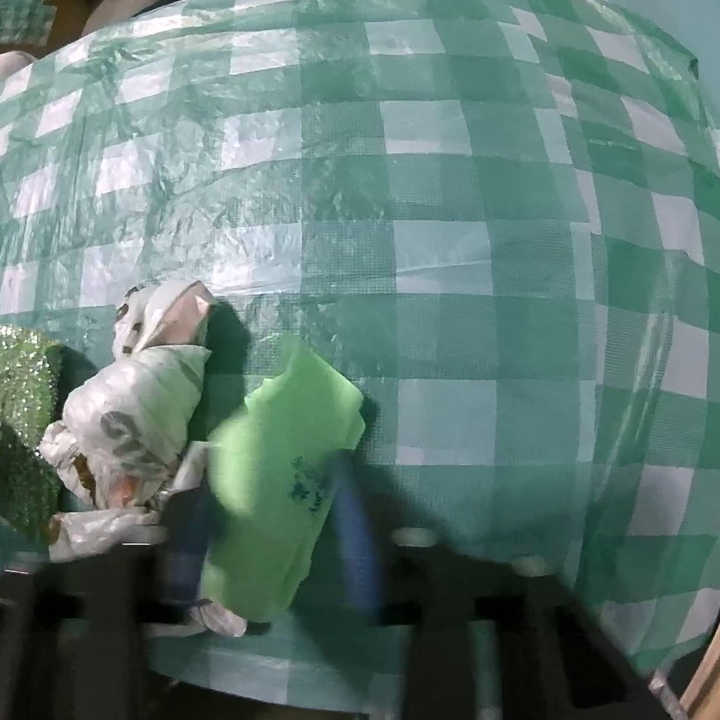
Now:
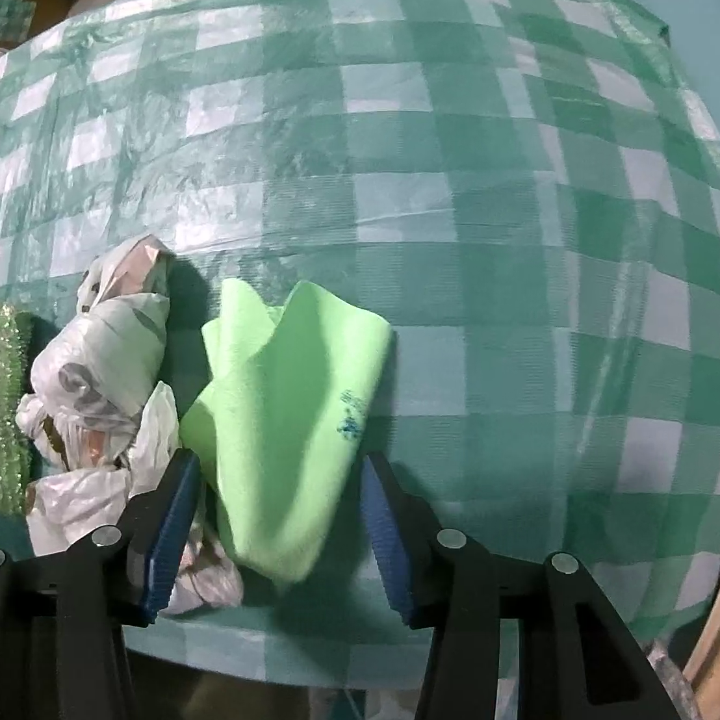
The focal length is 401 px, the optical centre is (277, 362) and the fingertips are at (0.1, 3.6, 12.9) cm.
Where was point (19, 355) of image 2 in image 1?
[50, 389]
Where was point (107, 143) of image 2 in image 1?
[138, 170]
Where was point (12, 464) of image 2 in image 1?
[38, 492]
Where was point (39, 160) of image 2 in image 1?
[66, 182]
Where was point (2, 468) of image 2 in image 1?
[28, 495]
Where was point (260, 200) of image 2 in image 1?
[299, 242]
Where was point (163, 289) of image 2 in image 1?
[204, 336]
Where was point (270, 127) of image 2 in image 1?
[309, 164]
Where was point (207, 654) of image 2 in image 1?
[231, 678]
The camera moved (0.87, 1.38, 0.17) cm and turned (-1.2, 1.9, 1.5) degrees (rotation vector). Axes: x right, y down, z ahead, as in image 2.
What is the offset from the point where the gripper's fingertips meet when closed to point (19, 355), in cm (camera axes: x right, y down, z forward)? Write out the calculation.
Match in image 1: (50, 389)
Lens distortion: too large to triangulate
Estimated depth ~ 15.2 cm
Right of the camera ~ -11.5 cm
Down from the camera ~ -0.3 cm
From the fingertips = (right, down, depth) - fingertips = (-11.5, -0.3, 15.2) - (0.1, 3.6, 12.9) = (-11.6, -3.9, 2.3) cm
Between the fingers? no
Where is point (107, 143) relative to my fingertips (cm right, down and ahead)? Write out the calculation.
Match in image 1: (138, 170)
Lens distortion: too large to triangulate
Estimated depth ~ 16.4 cm
Right of the camera ~ -8.4 cm
Down from the camera ~ -10.8 cm
From the fingertips = (right, down, depth) - fingertips = (-8.4, -10.8, 16.4) - (0.1, 3.6, 12.9) = (-8.5, -14.4, 3.5) cm
Between the fingers? no
